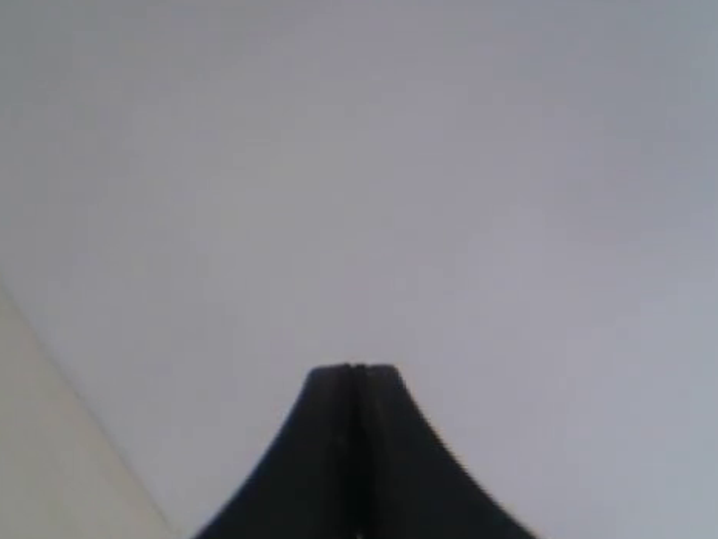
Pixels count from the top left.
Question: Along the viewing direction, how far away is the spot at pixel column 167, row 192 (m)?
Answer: 0.644 meters.

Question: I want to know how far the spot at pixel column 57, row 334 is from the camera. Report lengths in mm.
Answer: 675 millimeters.

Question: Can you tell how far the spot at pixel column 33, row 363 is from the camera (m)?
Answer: 0.653 meters.

